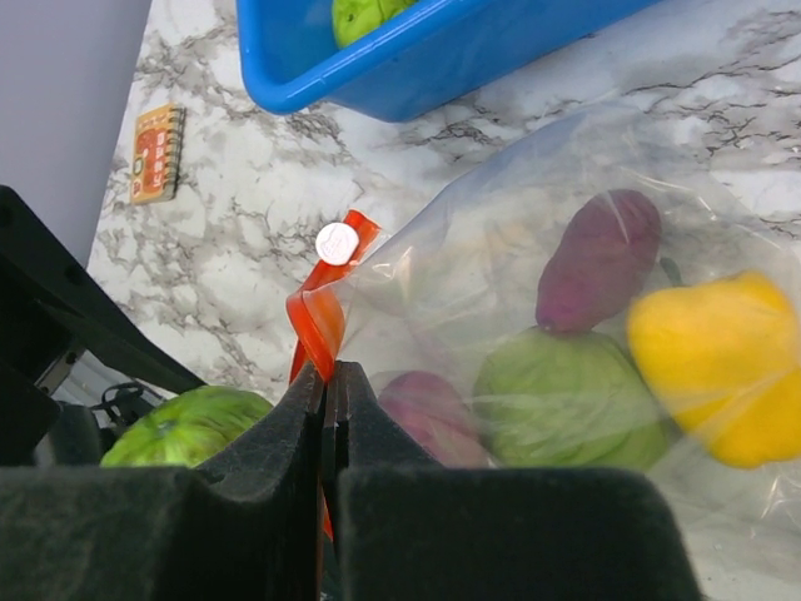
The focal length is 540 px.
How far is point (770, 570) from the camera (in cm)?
26.7
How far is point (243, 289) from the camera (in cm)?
51.2
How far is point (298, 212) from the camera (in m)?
0.48
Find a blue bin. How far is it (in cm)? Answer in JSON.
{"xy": [454, 55], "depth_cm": 32.7}
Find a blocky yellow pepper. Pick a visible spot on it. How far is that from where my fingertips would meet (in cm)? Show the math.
Where the fingertips would meet: pixel (333, 371), depth ≈ 14.9 cm
Blocky yellow pepper: pixel (714, 332), depth ≈ 24.6 cm
Forward = object depth − fingertip depth = 24.6 − 14.9 = 9.7 cm
Right of the fingertips ≈ 17.0 cm
Down from the fingertips ≈ -0.5 cm
Distance = √(forward² + right² + down²) = √(9.7² + 17.0² + (-0.5)²) = 19.6 cm
